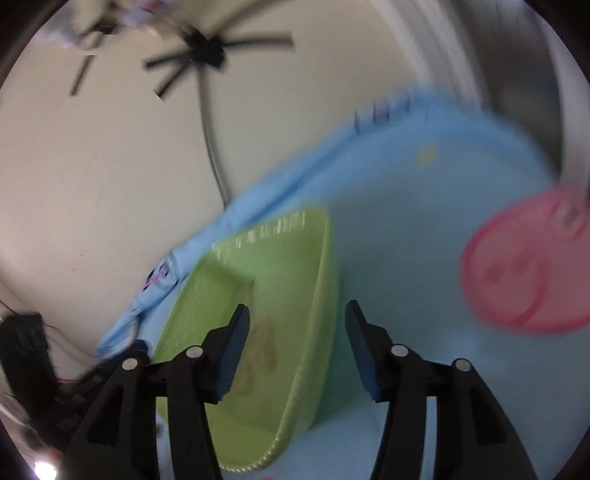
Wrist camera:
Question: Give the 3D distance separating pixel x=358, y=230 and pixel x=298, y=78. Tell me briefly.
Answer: Close to 0.231 metres.

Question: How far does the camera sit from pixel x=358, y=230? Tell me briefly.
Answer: Approximately 0.174 metres.

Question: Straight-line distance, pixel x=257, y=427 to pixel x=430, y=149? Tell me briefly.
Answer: Straight line: 0.273 metres.

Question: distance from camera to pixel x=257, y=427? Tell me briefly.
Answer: Looks like 0.117 metres.

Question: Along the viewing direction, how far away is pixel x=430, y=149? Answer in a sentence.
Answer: Pixel x=430, y=149 sits about 0.176 metres away.

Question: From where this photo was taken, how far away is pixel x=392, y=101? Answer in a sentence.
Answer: That's 0.228 metres.

